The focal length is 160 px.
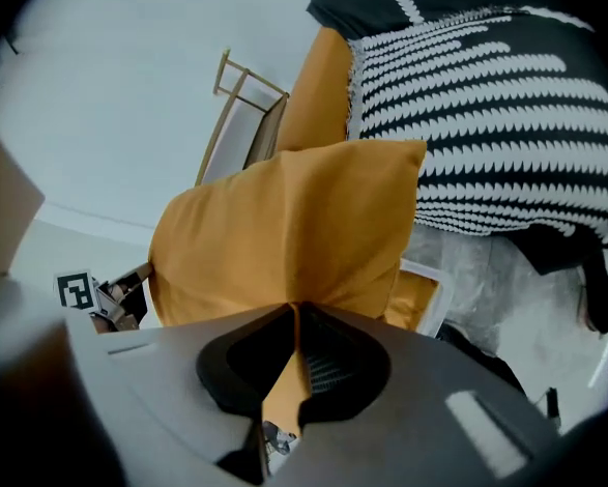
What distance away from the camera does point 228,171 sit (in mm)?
797

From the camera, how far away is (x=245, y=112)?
723mm

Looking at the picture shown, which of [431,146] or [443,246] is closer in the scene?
[431,146]

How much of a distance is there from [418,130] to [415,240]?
417 mm

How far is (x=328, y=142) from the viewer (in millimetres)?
313

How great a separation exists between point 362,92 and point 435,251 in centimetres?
56.2

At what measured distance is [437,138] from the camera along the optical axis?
0.196m

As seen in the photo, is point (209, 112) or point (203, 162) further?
point (209, 112)

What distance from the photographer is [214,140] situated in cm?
46.5

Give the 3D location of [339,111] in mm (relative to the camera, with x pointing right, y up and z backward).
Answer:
(89, 325, -309)

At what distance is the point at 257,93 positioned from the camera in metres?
0.665

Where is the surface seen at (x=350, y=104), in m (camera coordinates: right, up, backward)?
(0.127, 0.371, -0.322)

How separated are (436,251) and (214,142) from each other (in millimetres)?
900

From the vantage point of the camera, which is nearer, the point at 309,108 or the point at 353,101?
the point at 309,108

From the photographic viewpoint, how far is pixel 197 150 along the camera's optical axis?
25.94 inches

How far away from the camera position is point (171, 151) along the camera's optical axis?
1.900 feet

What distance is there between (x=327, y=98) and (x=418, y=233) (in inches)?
21.04
